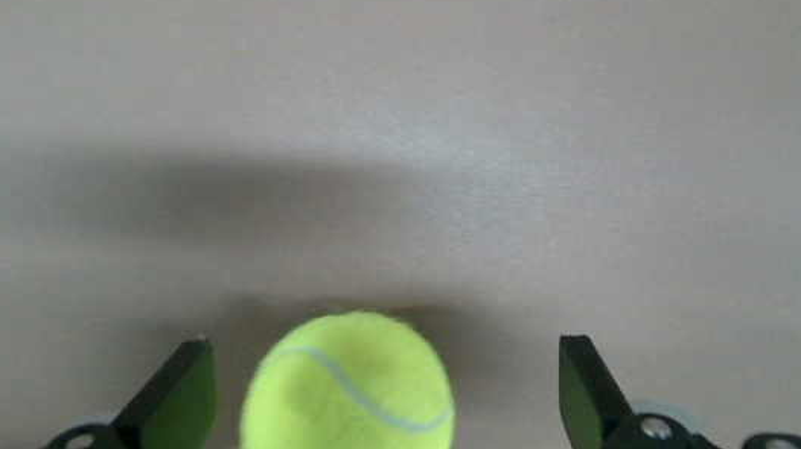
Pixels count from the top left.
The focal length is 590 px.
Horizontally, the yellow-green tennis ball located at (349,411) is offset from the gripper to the left.
